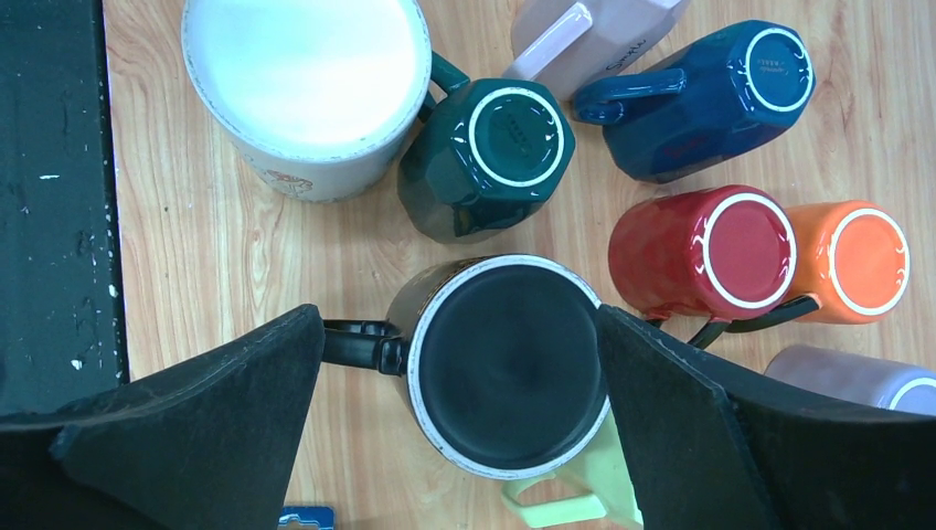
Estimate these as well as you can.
### For someone standing behind the camera and facing the same way, is the red mug at pixel x=703, y=243 to their right or left of the white mug at pixel x=307, y=69?
right

### Hauling the white mug at pixel x=307, y=69 over to the pale green mug at pixel x=596, y=474, which side of the white mug at pixel x=307, y=69 is the leading side, right or left?
right

